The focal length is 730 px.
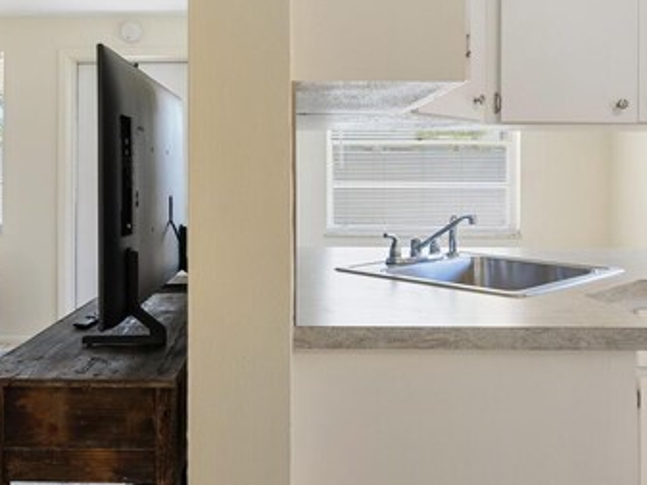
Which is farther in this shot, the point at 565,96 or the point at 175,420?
the point at 565,96

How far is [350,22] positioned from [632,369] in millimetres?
900

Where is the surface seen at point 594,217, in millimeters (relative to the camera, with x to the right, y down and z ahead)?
(1702, -171, 4770)

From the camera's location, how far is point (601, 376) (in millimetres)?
1551

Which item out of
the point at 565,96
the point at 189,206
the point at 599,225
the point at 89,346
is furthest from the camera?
the point at 599,225

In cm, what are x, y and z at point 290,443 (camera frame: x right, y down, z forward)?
(-7, 39, 145)

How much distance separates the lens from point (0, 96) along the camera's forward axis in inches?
193

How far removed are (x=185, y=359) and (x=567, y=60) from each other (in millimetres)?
1600

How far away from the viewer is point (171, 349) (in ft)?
5.60

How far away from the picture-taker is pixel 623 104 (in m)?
2.43

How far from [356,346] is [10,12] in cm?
426

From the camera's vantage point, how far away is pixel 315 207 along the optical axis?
4.75 metres

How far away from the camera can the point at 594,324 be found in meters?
1.54

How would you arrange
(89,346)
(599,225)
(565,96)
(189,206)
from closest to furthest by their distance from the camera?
1. (189,206)
2. (89,346)
3. (565,96)
4. (599,225)

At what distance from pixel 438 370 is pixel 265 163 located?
0.55 metres

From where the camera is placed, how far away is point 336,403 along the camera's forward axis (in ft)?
4.94

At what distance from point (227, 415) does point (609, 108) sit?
171 centimetres

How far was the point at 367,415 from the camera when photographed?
4.97 feet

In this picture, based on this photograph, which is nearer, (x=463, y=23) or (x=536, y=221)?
(x=463, y=23)

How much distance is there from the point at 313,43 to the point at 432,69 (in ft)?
0.79

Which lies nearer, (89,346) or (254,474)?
(254,474)

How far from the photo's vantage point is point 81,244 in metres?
5.11

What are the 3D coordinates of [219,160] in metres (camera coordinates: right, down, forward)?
(-0.19, -0.15, 1.33)
